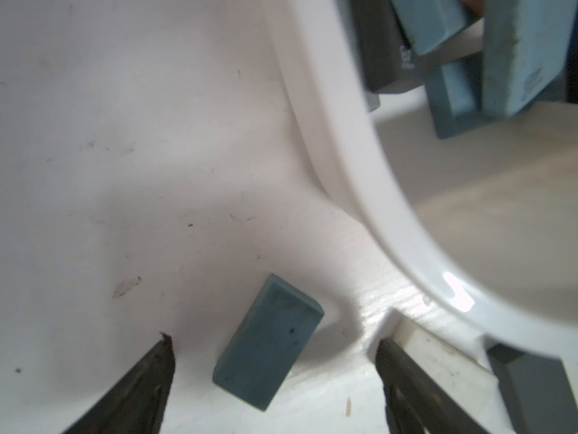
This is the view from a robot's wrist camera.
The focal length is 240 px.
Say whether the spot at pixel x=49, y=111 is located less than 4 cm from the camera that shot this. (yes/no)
No
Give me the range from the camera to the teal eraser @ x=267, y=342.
9.3 cm
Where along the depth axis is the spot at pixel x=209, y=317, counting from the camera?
9.8 cm
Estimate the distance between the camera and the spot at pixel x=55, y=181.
8.5 cm
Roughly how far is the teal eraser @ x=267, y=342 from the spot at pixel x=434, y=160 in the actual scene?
9.5 cm
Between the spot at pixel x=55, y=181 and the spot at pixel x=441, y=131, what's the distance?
14.9 cm
